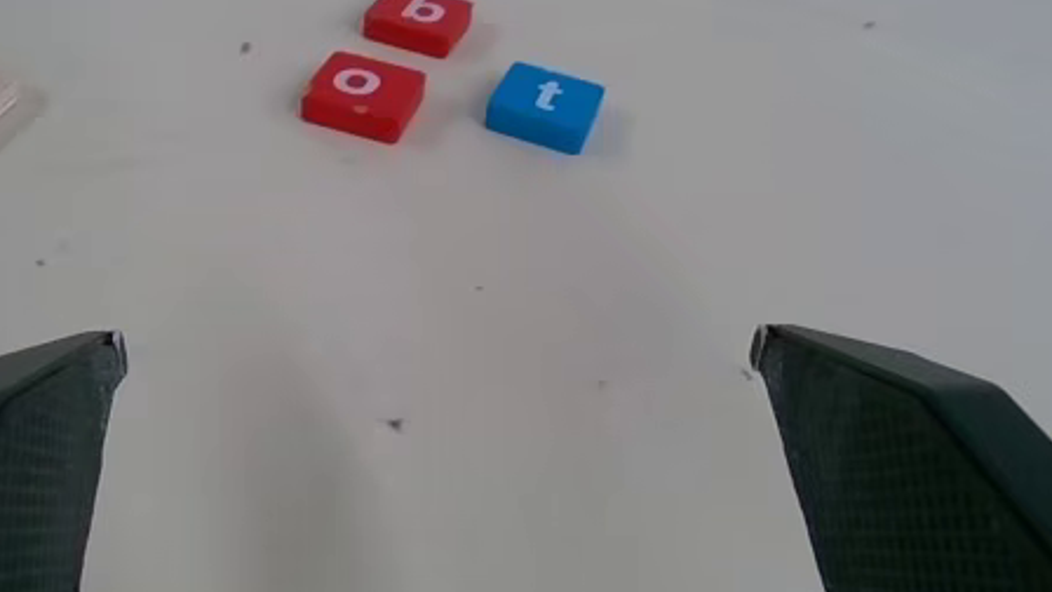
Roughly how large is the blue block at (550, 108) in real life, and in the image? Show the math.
Actual size ≈ 3.1 cm
Opposite edges: (495, 91), (593, 122)
Size in pixels = √((593 - 495)² + (122 - 91)²) = 103 px
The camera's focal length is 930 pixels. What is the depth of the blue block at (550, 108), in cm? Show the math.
Distance from the camera = focal length · actual size / size in pixels = 930 · 3.1 / 103 = 28.0 cm
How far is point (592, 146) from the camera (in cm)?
28.5
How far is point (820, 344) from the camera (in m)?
0.092
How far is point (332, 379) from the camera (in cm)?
20.4
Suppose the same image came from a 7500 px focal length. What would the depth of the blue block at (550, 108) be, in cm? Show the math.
Distance from the camera = focal length · actual size / size in pixels = 7500 · 3.1 / 103 = 225.7 cm
